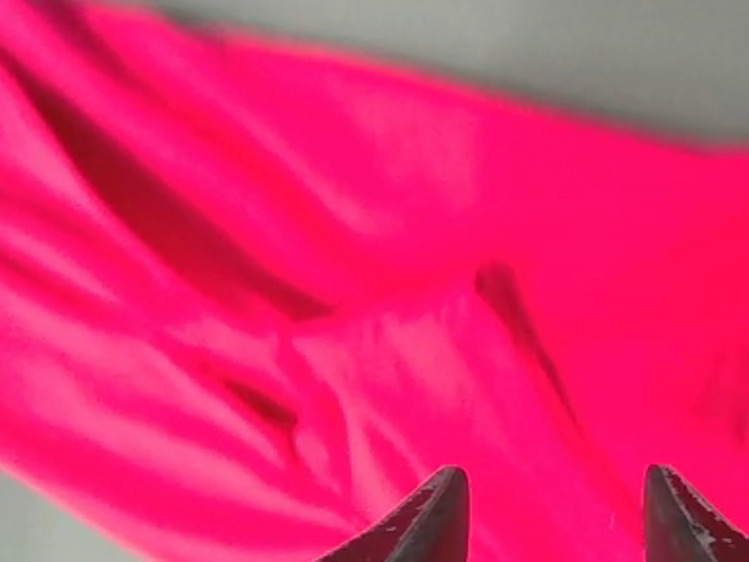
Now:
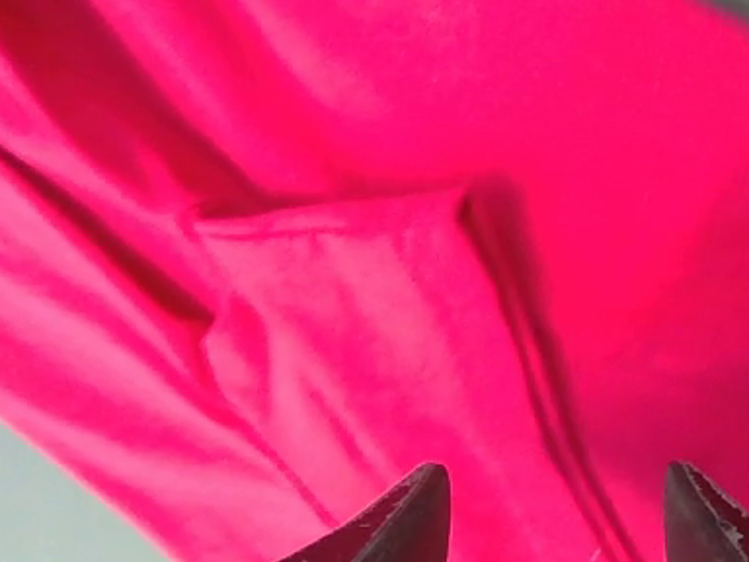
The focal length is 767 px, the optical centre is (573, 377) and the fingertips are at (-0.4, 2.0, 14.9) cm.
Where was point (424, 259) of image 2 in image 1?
[456, 322]
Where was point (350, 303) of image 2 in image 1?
[404, 369]
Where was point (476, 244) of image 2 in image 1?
[491, 303]
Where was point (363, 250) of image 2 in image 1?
[413, 325]
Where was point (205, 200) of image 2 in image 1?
[294, 314]
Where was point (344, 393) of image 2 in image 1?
[406, 439]
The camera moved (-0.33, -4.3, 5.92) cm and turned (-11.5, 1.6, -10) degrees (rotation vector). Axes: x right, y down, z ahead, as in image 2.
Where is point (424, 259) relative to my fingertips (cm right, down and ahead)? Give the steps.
In image 1: (456, 322)
Lens distortion: small
Corrected for the turn = (456, 322) rotated by (11.5, -1.6, 10) degrees = (455, 140)
Parallax in y = 140 − 259 = -119 px
Pixels from centre = 140 − 377 = -237 px
Depth = (focal length × move down − pixels from centre × move ahead) ÷ parallax = (767 × (-4.3) − (-237) × 5.92) ÷ (-119) = (-3298.1 − (-1403.04)) ÷ (-119) = -1895.06 ÷ (-119) = 15.9 cm
Right of the camera = (x − centre x) × depth ÷ focal length = (424 − 573) × 15.9 ÷ 767 = -3.1 cm
Down from the camera = (y − centre y) × depth ÷ focal length = (259 − 377) × 15.9 ÷ 767 = -2.4 cm
Offset = (right, down, depth) − fingertips = (-3.1, -2.4, 15.9) − (-0.4, 2.0, 14.9) = (-2.7, -4.4, 1.0) cm
Between the fingers? no
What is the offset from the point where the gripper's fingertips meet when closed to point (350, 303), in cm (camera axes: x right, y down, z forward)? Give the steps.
In image 1: (404, 369)
Lens distortion: small
Corrected for the turn = (404, 369) rotated by (11.5, -1.6, 10) degrees = (394, 180)
Parallax in y = 180 − 303 = -123 px
Pixels from centre = 180 − 377 = -197 px
Depth = (focal length × move down − pixels from centre × move ahead) ÷ parallax = (767 × (-4.3) − (-197) × 5.92) ÷ (-123) = (-3298.1 − (-1166.24)) ÷ (-123) = -2131.86 ÷ (-123) = 17.3 cm
Right of the camera = (x − centre x) × depth ÷ focal length = (350 − 573) × 17.3 ÷ 767 = -5.0 cm
Down from the camera = (y − centre y) × depth ÷ focal length = (303 − 377) × 17.3 ÷ 767 = -1.7 cm
Offset = (right, down, depth) − fingertips = (-5.0, -1.7, 17.3) − (-0.4, 2.0, 14.9) = (-4.6, -3.7, 2.4) cm
Between the fingers? no
